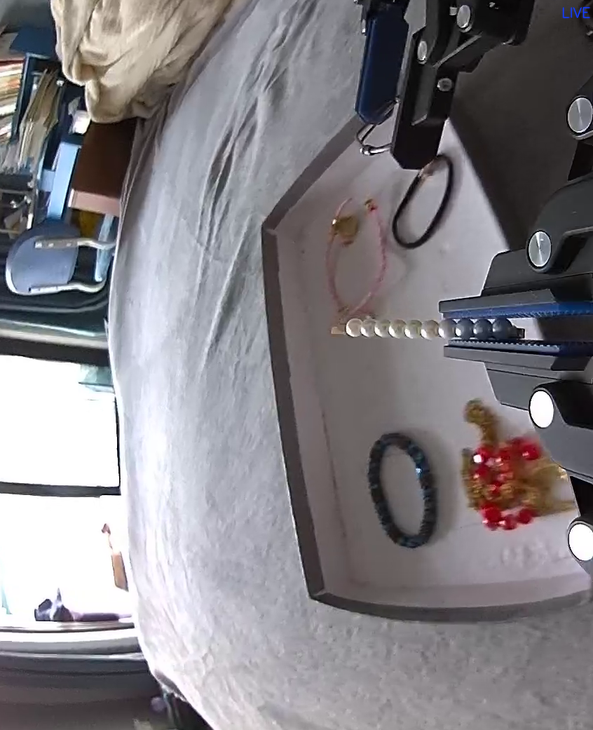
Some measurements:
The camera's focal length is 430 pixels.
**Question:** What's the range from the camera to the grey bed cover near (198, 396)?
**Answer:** 54.1 cm

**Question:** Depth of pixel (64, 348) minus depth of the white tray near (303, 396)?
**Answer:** 200.5 cm

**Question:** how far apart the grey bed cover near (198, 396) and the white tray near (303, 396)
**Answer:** 26.4 cm

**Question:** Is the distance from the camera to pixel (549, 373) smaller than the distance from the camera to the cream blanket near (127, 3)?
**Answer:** Yes

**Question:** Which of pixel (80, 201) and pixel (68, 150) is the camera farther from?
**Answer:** Pixel (68, 150)

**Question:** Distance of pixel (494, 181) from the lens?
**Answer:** 18.1 cm

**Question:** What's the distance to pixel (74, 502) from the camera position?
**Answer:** 230.3 cm

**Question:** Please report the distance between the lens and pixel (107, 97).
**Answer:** 98.9 cm

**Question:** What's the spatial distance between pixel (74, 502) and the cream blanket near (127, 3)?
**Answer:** 250.4 cm

